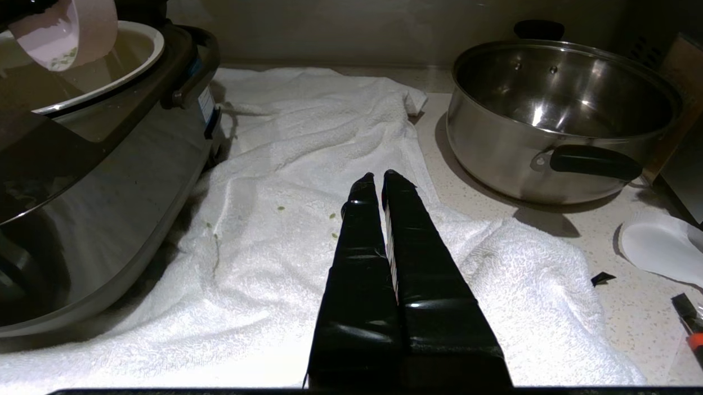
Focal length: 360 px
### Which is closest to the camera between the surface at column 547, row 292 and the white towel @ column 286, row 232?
Going with the surface at column 547, row 292.

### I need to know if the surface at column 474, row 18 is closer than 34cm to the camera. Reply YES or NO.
NO

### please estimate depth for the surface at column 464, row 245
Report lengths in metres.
It's roughly 0.311m from the lens.

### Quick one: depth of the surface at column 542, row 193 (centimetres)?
38.0cm or so.

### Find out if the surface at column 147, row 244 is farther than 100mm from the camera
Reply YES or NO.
YES

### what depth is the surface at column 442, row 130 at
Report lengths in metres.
0.499m from the camera.

